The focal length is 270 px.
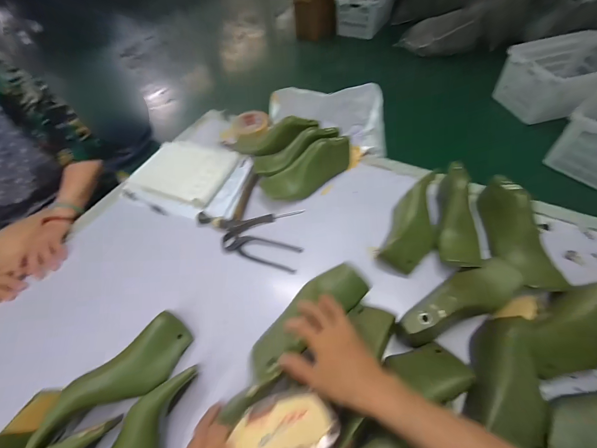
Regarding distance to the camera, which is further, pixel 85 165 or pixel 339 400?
pixel 85 165

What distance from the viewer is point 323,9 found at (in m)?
2.285

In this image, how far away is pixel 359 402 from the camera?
317mm

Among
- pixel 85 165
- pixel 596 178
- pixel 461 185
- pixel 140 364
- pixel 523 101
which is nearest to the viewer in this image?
pixel 140 364

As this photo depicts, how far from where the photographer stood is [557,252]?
54.1 cm

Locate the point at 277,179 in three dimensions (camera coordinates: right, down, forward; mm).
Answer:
(-48, -102, 623)

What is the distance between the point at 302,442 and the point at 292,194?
1.478ft

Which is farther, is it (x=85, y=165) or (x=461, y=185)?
(x=85, y=165)

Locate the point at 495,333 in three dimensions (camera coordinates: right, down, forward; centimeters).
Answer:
(29.6, 16.5, 40.7)

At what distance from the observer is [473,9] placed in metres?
2.048

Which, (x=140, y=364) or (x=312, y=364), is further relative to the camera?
(x=140, y=364)

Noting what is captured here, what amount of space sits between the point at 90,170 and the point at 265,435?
0.757 meters

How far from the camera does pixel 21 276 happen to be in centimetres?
56.8

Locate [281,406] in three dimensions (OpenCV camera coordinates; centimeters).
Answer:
(-2.1, 22.7, 33.8)

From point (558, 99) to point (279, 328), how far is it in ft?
7.848

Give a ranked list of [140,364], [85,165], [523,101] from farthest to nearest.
[523,101] > [85,165] > [140,364]

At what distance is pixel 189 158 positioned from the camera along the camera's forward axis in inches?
28.61

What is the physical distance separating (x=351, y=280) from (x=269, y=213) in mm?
248

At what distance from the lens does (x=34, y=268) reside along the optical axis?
57.4 cm

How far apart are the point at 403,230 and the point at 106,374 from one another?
0.554 meters

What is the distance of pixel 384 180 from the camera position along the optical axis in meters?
0.656

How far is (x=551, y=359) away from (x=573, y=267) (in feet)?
0.710

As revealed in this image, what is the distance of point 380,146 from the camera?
83.4 centimetres
